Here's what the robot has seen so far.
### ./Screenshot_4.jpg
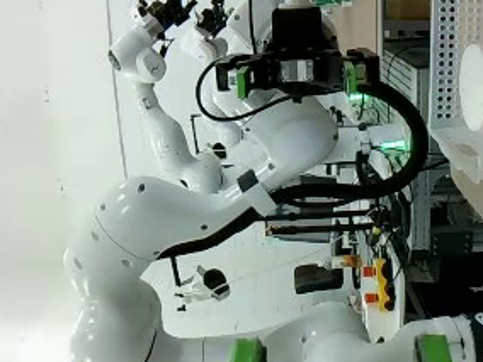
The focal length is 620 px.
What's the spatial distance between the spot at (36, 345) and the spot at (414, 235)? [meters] about 3.23 m
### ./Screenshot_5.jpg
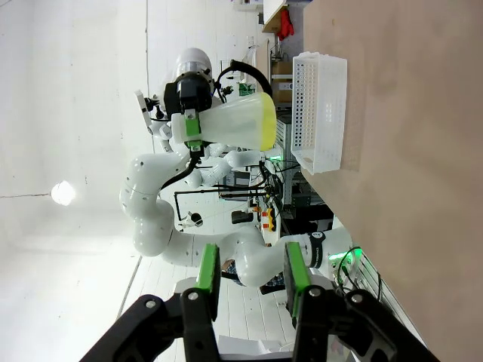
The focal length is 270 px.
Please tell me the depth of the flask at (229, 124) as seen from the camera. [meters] about 0.45 m
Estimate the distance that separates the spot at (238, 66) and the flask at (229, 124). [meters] about 0.20 m
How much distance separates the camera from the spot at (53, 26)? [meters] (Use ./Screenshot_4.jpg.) about 4.23 m
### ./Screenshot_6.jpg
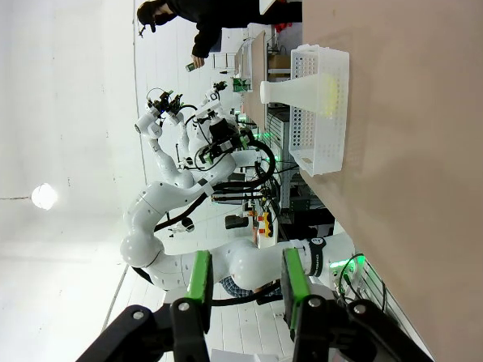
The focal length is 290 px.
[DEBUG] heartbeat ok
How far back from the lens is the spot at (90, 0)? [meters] about 3.28 m
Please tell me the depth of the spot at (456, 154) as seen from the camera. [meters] about 0.29 m
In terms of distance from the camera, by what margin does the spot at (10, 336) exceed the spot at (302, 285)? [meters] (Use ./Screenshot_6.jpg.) about 2.22 m
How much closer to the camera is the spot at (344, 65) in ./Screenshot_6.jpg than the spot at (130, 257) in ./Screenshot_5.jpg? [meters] 3.29 m
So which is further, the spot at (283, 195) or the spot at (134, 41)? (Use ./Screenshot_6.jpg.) the spot at (134, 41)
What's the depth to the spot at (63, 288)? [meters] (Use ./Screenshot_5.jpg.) about 3.07 m
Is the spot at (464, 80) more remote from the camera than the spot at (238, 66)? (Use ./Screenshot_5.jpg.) no
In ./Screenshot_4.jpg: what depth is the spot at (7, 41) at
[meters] about 4.24 m
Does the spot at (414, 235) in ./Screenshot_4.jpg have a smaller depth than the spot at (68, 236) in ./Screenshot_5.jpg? yes
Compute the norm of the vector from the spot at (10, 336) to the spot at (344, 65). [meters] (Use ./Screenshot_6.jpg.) about 4.05 m
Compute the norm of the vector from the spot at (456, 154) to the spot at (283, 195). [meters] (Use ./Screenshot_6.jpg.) about 1.70 m
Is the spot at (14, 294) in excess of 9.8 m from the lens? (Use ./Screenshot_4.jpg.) no
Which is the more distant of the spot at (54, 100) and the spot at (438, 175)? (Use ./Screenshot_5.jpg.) the spot at (54, 100)
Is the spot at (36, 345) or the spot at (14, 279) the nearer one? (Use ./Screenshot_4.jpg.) the spot at (36, 345)
